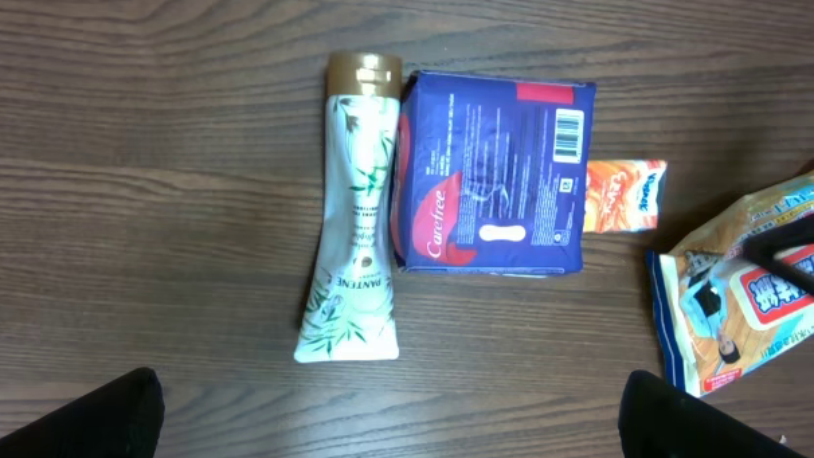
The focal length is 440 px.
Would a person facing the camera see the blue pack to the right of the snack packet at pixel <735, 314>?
yes
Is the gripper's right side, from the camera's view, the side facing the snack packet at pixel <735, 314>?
yes
